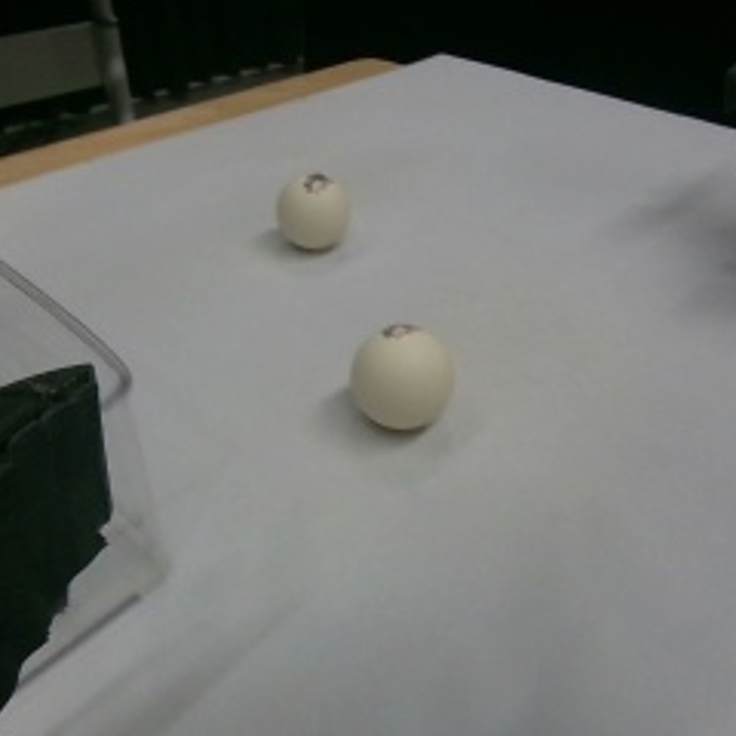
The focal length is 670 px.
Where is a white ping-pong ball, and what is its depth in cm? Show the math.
Pixel: (406, 375)
Edges: (351, 377), (452, 377)
Size in the image = 452 - 351 = 101 px
Actual size: about 3.8 cm
Distance = focal length * actual size / size in the image = 670 * 3.8 / 101 = 25.2 cm
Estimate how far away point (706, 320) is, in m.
0.33
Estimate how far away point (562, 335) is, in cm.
32.1
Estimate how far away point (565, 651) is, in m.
0.20
